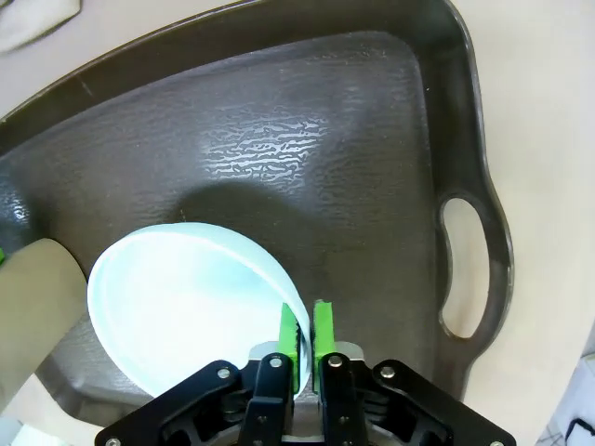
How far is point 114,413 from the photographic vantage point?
0.269 meters

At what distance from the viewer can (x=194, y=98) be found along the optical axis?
15.1cm

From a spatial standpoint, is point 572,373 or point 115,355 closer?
point 115,355

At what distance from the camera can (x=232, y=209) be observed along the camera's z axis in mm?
174

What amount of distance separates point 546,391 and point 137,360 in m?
0.318

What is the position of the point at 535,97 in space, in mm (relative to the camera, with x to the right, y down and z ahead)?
(121, -68, 134)

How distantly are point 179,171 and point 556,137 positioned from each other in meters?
0.204

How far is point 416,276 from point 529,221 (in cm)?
7.4

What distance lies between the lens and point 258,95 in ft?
0.486

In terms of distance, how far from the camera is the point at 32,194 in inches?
7.30

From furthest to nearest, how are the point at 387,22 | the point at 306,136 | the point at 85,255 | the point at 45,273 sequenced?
the point at 85,255 → the point at 45,273 → the point at 306,136 → the point at 387,22

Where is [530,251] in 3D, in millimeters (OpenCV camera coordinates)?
(137, 12, 168)

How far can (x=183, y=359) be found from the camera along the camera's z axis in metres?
0.175

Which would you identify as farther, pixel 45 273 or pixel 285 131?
pixel 45 273

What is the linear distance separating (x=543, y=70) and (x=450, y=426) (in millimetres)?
168

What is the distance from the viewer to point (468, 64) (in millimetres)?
113

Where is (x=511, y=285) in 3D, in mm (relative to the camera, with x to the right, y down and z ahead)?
(100, 26, 136)

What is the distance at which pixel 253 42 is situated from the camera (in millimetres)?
132

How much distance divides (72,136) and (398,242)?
19.7 cm

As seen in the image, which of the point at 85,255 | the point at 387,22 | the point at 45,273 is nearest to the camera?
the point at 387,22

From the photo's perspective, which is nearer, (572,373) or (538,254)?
(538,254)

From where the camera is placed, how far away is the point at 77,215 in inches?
7.34

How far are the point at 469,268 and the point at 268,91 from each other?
5.59 inches
